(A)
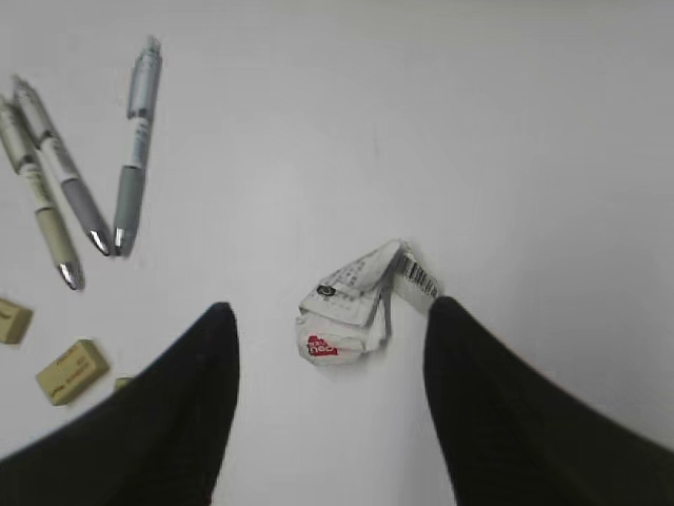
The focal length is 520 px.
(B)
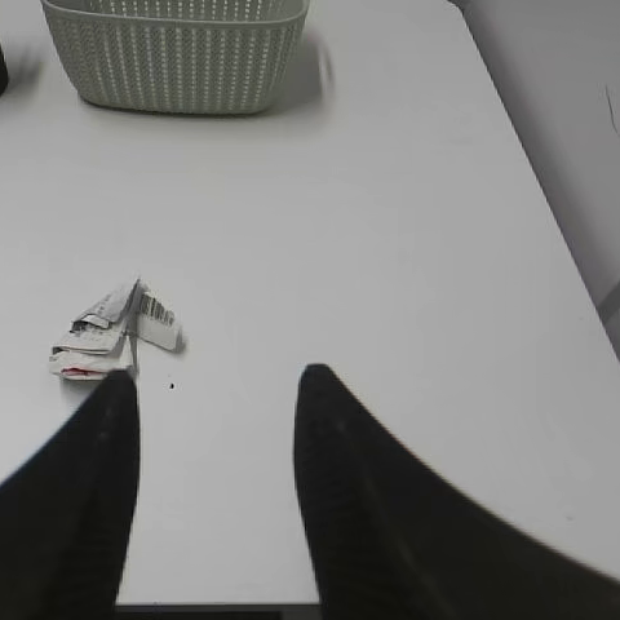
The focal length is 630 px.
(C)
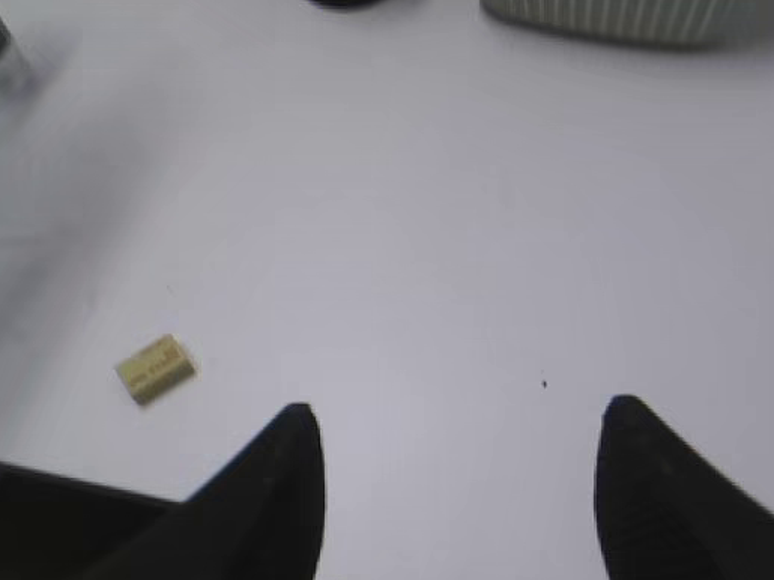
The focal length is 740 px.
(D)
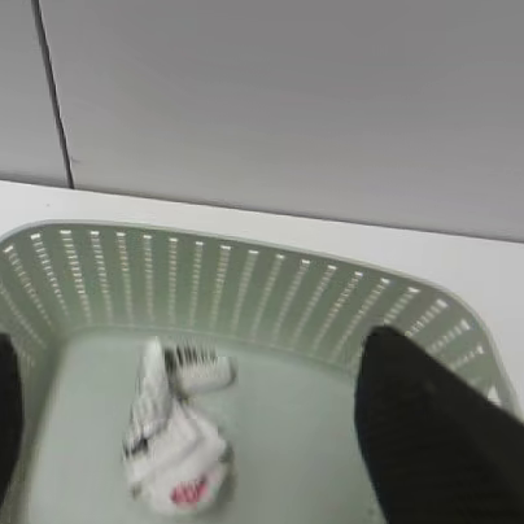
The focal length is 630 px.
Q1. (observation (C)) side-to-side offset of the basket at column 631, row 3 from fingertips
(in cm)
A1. right 10.7 centimeters

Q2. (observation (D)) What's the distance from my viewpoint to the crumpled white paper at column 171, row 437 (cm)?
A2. 26.8 centimeters

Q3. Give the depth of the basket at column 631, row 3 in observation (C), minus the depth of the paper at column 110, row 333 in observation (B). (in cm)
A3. 7.5 centimeters

